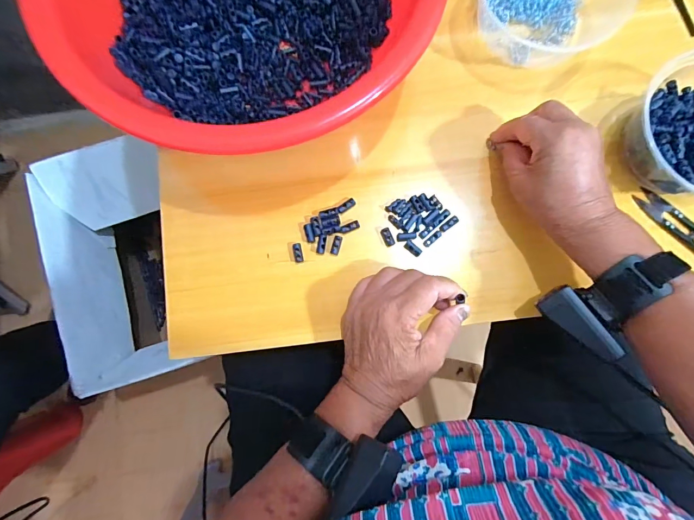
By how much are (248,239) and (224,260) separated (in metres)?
0.031

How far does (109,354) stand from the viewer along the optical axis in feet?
2.143

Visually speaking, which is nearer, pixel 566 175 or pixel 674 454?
pixel 566 175

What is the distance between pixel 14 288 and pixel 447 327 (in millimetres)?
1035

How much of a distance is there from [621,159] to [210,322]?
43.5cm

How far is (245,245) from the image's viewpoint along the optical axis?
380mm

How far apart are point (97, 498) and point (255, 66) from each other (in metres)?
0.901

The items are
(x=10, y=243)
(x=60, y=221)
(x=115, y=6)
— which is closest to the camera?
(x=115, y=6)

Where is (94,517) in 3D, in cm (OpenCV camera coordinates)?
(-51.8, 52.9, 77.8)

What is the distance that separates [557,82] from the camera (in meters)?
0.382

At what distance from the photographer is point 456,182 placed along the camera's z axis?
37.3cm

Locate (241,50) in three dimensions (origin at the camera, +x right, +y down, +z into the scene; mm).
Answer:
(-106, -210, 379)

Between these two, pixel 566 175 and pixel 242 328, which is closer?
pixel 566 175

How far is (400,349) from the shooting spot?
302mm

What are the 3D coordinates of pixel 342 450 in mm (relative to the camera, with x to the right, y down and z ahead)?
(-3, 148, 293)

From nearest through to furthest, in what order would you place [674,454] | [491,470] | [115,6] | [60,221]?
[491,470], [674,454], [115,6], [60,221]

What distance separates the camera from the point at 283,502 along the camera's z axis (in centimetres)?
28.0

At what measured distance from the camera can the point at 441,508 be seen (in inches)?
9.16

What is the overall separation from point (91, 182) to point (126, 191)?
0.053 metres

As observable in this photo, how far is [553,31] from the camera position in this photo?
38.9 cm

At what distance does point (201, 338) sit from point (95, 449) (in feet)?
2.397

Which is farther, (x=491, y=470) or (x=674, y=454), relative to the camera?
(x=674, y=454)

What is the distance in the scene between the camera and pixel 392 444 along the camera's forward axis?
336 millimetres
